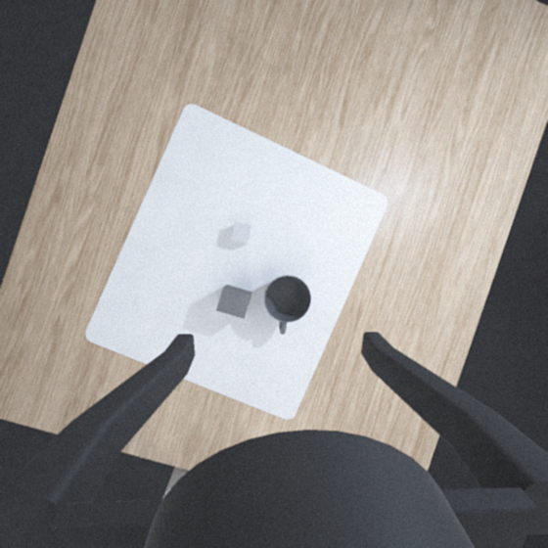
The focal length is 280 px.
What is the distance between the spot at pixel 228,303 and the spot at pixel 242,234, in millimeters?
approx. 129 mm
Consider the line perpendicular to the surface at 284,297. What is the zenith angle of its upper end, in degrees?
approx. 0 degrees
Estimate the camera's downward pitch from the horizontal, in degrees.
approx. 86 degrees
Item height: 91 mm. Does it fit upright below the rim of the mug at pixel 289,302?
no
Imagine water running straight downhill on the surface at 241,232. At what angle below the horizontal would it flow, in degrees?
approx. 0 degrees
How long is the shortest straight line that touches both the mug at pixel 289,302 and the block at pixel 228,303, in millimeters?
approx. 22 mm
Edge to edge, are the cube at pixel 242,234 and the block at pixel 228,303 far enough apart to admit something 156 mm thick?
no
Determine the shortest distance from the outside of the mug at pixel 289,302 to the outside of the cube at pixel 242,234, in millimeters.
approx. 82 mm
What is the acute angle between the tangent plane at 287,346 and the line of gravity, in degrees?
approx. 90 degrees
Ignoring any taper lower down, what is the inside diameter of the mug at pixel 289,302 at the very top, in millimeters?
approx. 80 mm
